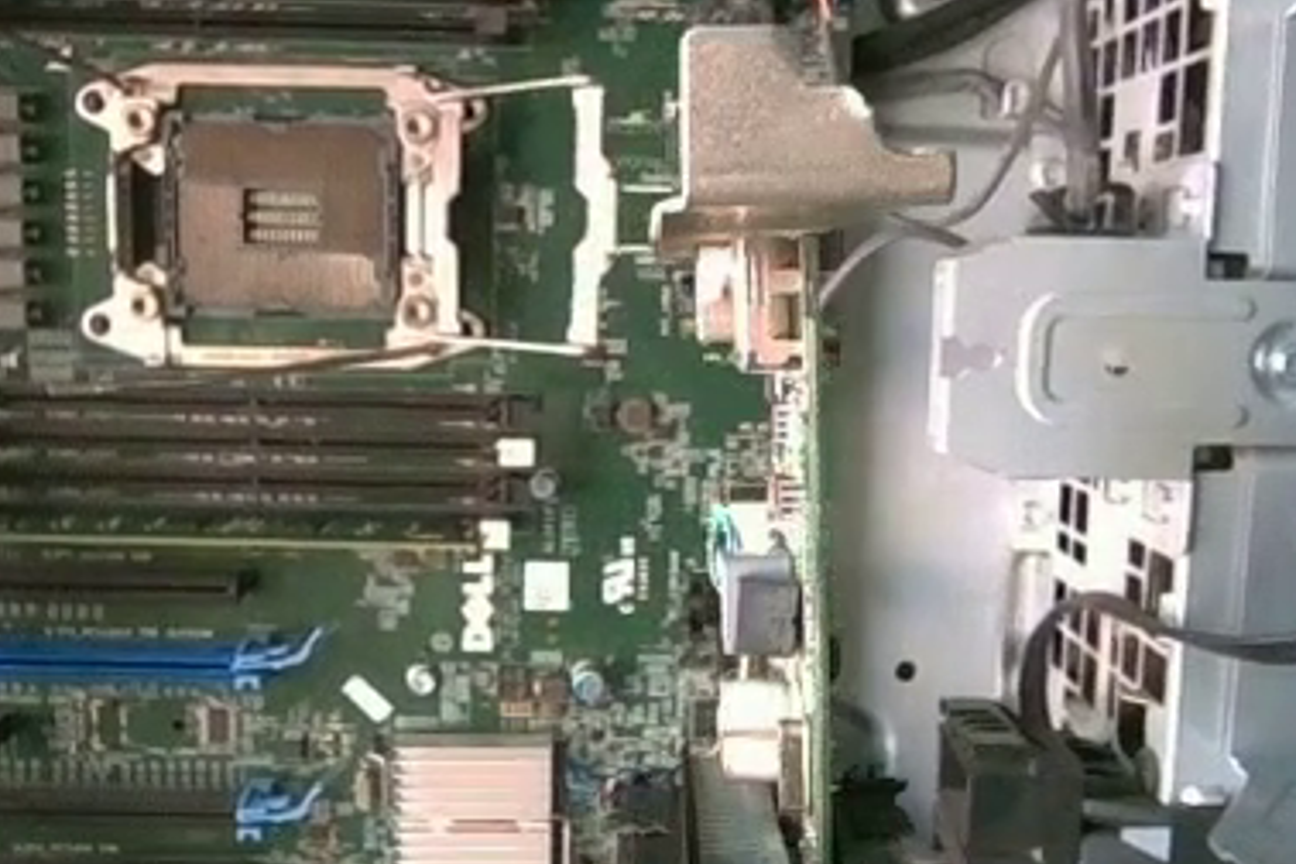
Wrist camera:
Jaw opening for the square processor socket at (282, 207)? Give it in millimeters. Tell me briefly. To fit around the square processor socket at (282, 207), the fingers should spread 56 millimeters.
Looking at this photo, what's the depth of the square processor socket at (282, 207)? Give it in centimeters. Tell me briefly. The square processor socket at (282, 207) sits 34.2 centimeters from the camera.
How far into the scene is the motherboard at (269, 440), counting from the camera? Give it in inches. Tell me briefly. Relative to the camera, the motherboard at (269, 440) sits at a depth of 13.7 inches.
